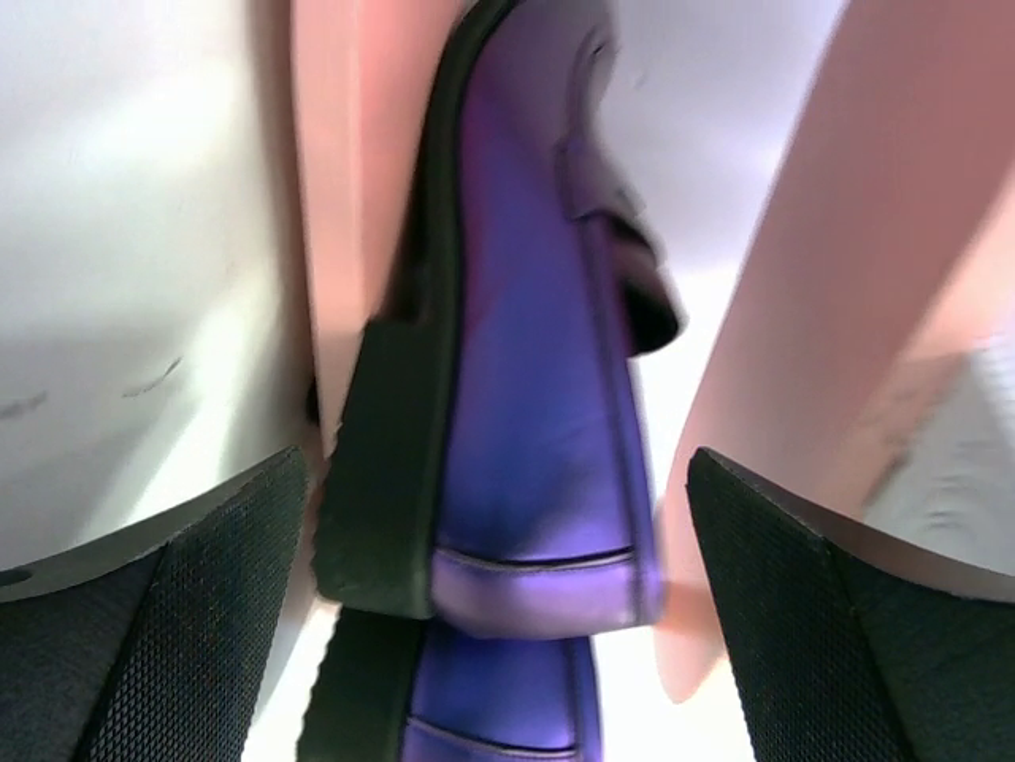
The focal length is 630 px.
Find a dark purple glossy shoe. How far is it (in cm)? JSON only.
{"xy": [406, 691], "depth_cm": 20.6}
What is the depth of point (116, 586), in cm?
7.6
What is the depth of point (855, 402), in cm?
18.6
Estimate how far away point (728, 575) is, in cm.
12.3
